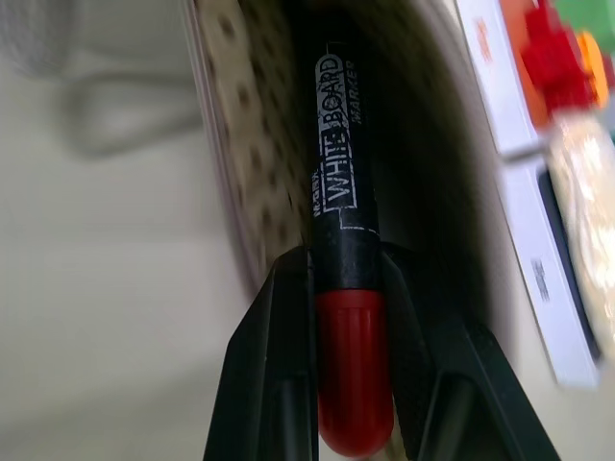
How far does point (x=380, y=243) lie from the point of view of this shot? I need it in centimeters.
9.1 cm
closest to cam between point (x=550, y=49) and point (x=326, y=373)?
Point (x=326, y=373)
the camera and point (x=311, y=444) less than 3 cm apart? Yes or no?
No
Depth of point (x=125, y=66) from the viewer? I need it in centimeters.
13.3 cm
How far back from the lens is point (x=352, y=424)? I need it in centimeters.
7.7 cm
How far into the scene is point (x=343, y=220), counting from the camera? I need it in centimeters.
9.0 cm
